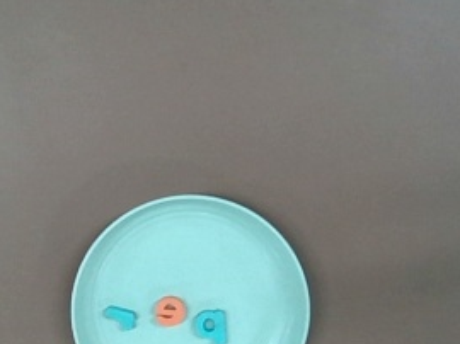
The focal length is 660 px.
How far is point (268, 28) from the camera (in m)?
0.539
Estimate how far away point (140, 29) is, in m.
0.541
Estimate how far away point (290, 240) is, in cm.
56.2
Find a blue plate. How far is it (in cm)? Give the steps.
Position in the image: (191, 303)
Edges: (72, 311), (309, 311)
Apparent size = 309 − 72 = 237 px
True size ≈ 19.8 cm
Depth = focal length × true size / apparent size = 660 × 19.8 / 237 = 55.1 cm
